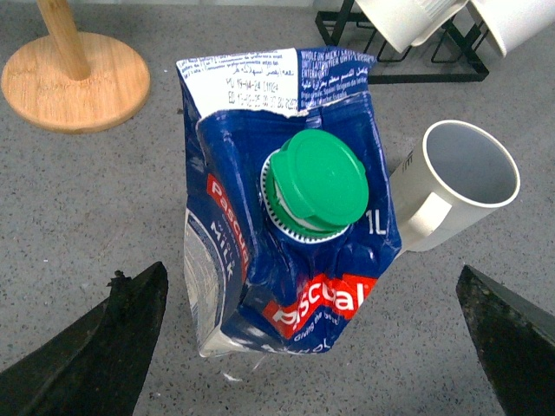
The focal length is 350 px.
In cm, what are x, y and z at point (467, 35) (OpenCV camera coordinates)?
(28.1, -26.2, 50.5)

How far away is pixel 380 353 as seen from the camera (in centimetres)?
27.5

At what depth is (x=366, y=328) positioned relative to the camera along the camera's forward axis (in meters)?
0.282

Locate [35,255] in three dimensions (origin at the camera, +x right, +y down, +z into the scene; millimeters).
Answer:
(-182, 32, 258)

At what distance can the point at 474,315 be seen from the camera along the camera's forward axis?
9.2 centimetres

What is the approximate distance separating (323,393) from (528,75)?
0.569m

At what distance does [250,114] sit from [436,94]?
0.442m

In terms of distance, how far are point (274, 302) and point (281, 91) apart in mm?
63

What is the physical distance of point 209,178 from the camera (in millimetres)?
142

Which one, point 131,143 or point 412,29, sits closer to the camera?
point 131,143

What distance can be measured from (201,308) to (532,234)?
358 mm

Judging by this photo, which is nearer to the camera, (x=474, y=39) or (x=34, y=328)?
(x=34, y=328)

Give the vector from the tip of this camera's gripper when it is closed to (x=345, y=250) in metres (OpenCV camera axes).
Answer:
(0.012, -0.006, 0.011)

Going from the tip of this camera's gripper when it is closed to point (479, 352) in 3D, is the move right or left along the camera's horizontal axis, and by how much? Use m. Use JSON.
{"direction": "right", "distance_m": 0.043}

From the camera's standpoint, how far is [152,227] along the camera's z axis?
287 mm

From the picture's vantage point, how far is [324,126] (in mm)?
109

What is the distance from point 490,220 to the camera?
1.203 ft

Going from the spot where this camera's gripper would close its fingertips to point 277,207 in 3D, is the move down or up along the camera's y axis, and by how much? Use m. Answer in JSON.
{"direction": "up", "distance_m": 0.020}

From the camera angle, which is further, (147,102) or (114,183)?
(147,102)

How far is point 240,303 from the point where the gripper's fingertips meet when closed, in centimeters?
3.5

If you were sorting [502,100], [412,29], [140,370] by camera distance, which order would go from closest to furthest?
[140,370]
[412,29]
[502,100]

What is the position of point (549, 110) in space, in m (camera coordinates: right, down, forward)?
(0.393, -0.148, 0.495)

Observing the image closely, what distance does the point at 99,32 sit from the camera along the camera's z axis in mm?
387

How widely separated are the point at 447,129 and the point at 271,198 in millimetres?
245

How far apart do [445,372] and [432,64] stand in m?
0.408

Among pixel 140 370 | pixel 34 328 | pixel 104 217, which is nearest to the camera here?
pixel 140 370

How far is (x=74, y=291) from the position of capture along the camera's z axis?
0.823 ft
